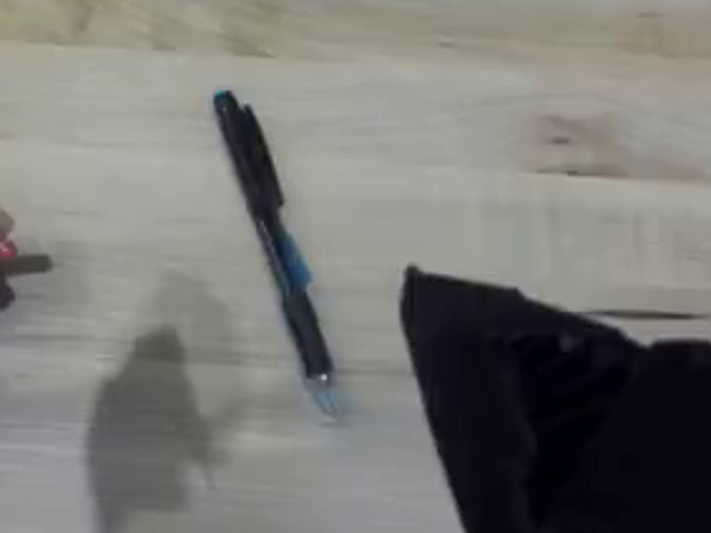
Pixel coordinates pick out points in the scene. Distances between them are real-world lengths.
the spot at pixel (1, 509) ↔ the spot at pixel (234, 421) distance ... 101 millimetres.
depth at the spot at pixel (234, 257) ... 388 millimetres.
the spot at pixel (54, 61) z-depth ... 392 millimetres.
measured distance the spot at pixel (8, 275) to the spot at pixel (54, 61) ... 99 millimetres.
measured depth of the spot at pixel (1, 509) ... 358 millimetres.
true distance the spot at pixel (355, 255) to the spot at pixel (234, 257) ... 51 millimetres.
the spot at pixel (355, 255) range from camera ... 395 millimetres.
